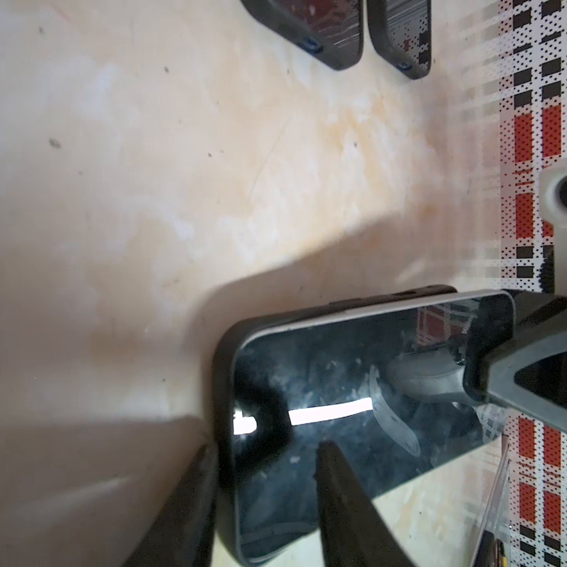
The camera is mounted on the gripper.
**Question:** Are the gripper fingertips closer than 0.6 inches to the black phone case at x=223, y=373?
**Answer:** nope

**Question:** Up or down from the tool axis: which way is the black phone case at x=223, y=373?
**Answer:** up

